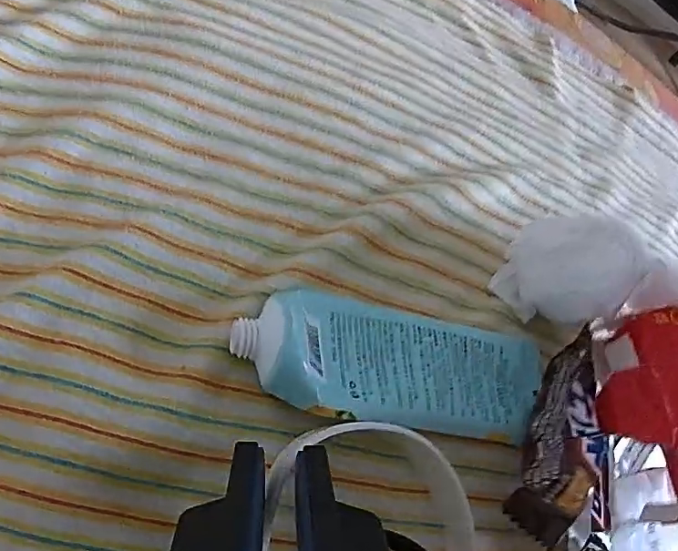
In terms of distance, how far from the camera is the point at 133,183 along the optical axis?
150 millimetres

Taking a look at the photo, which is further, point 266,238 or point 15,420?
point 266,238

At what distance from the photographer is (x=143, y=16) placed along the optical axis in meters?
0.180

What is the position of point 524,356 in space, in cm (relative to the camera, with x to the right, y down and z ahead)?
(6.3, 2.6, 18.1)

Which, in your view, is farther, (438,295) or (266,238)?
(438,295)

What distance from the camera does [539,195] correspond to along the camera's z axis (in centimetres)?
23.4

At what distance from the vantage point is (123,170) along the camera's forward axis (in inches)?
5.93

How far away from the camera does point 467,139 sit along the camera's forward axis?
228 mm

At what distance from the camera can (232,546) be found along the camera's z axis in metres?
0.080

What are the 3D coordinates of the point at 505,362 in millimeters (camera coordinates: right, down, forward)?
(54, 27, 174)

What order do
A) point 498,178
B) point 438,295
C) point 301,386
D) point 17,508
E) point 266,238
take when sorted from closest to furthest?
point 17,508 → point 301,386 → point 266,238 → point 438,295 → point 498,178

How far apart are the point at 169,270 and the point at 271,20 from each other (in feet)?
0.394

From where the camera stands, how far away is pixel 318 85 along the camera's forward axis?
0.659ft

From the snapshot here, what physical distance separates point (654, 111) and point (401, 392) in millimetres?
328

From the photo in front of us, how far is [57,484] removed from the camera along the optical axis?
0.356ft

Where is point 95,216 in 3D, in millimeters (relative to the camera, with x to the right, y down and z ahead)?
(-65, -17, 141)

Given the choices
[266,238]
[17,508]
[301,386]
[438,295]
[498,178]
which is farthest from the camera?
[498,178]

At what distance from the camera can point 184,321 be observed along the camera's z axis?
0.139 m

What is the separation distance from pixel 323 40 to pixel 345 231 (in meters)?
0.092

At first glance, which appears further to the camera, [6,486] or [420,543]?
[420,543]

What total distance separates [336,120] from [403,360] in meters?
0.091

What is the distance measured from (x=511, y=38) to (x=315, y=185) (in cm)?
19.1

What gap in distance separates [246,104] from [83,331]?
0.095 m
